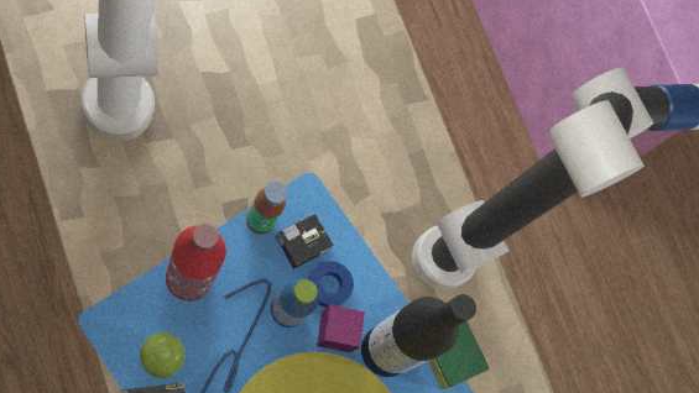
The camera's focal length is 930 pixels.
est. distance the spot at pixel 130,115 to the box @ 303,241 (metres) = 0.3
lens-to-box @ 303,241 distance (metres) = 1.3
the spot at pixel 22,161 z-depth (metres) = 2.2
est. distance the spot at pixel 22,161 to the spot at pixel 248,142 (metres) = 1.0
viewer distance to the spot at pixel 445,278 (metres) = 1.4
